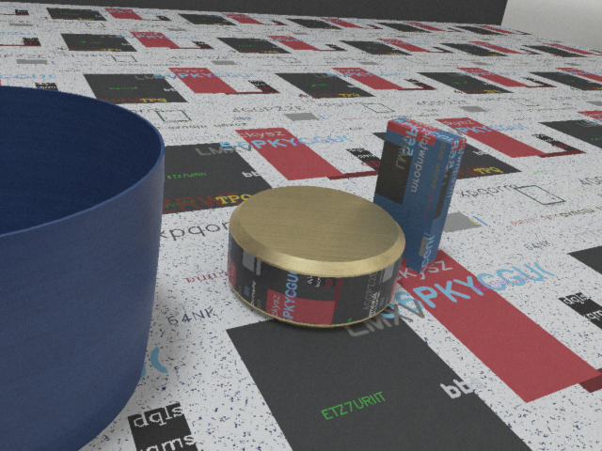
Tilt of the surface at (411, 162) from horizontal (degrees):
90
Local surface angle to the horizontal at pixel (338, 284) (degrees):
90
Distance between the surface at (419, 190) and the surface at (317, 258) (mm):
80
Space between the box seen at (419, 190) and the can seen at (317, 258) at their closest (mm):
9
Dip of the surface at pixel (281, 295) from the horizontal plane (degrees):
90
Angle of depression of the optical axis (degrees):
28
